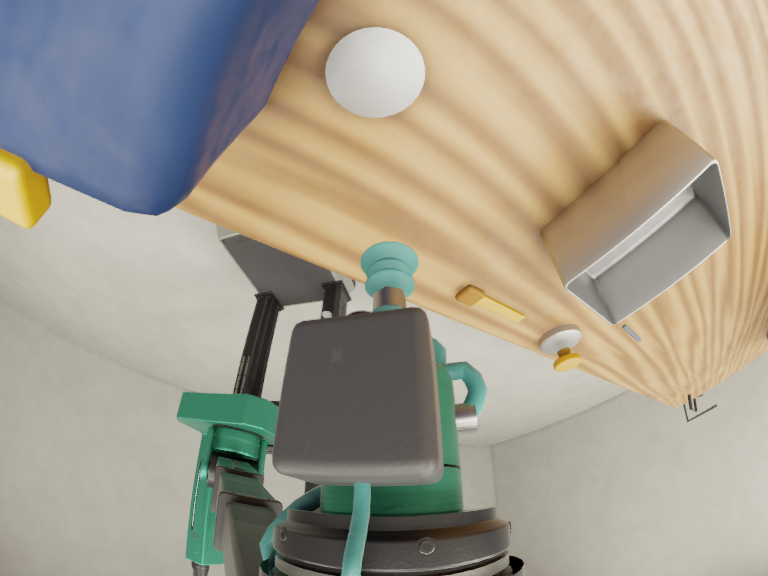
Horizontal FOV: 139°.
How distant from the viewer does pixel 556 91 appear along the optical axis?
0.722ft

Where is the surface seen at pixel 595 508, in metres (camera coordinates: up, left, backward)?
(-3.295, -3.161, -3.151)

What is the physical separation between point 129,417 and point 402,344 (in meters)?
4.218

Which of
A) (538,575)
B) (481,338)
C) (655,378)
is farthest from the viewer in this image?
(538,575)

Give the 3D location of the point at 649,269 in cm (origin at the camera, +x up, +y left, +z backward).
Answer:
(2.5, -36.6, -32.7)

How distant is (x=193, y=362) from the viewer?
8.663 feet

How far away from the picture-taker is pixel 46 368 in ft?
7.078

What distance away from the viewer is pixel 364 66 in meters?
0.203

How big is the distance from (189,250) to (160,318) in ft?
3.218

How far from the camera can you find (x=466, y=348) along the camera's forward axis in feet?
7.611

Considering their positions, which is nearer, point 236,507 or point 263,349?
point 236,507

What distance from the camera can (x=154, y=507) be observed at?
2233 millimetres

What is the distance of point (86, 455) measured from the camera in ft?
6.699

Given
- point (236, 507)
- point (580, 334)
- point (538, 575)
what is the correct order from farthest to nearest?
point (538, 575) → point (580, 334) → point (236, 507)

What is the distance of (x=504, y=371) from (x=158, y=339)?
317.7cm

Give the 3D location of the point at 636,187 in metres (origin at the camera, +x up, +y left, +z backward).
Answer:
(0.101, -0.255, -0.236)

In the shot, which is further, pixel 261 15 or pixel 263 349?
pixel 263 349

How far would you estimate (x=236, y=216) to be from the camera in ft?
1.100

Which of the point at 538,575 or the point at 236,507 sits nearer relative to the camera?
the point at 236,507

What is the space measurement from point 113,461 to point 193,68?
4186 mm

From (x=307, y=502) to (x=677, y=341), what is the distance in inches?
40.08

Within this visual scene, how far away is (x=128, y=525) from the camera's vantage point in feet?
6.269

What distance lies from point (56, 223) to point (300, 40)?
7.825 ft
